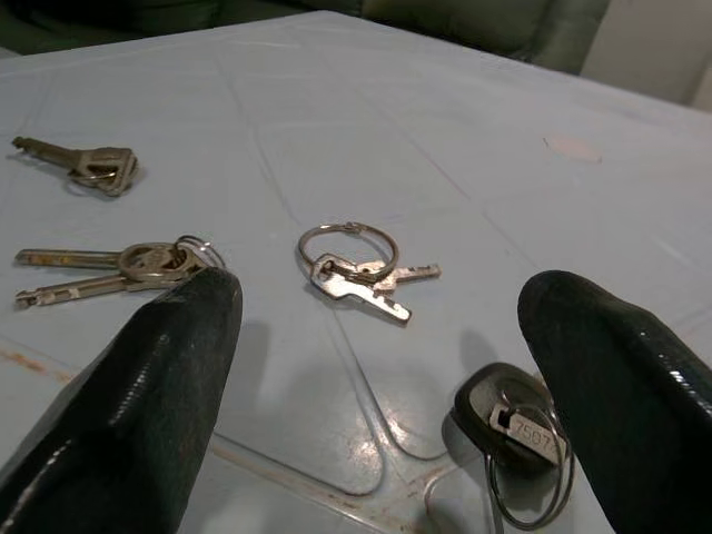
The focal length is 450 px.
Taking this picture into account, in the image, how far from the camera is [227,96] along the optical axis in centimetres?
30.6

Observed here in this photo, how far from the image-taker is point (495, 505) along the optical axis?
0.377 feet

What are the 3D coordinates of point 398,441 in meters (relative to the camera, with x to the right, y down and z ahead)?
(0.013, 0.050, 0.123)

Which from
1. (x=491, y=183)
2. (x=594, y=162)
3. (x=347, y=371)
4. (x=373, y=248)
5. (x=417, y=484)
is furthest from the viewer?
(x=594, y=162)

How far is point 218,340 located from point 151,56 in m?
0.338

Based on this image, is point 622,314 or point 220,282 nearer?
point 622,314

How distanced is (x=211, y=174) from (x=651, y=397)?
0.195m

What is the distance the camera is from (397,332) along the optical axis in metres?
0.152

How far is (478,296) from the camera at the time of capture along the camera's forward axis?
176 millimetres

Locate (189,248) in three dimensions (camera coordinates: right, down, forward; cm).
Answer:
(-6.0, -0.4, 16.2)

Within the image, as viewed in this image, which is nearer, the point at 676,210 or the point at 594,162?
the point at 676,210

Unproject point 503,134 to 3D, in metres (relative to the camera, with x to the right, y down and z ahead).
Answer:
(0.125, -0.105, 0.369)

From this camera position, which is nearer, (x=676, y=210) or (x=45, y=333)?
(x=45, y=333)

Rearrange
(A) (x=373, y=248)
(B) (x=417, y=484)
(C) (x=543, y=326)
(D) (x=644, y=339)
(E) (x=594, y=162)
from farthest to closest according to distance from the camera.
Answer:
(E) (x=594, y=162)
(A) (x=373, y=248)
(B) (x=417, y=484)
(C) (x=543, y=326)
(D) (x=644, y=339)

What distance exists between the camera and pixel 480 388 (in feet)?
0.445

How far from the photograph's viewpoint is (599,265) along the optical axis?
0.219 metres

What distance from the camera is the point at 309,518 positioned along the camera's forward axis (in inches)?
3.92

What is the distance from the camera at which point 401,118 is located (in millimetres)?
346

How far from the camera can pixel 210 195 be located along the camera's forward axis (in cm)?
19.7

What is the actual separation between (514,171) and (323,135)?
0.429 feet

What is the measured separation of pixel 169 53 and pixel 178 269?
280mm

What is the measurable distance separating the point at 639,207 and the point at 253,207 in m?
0.255
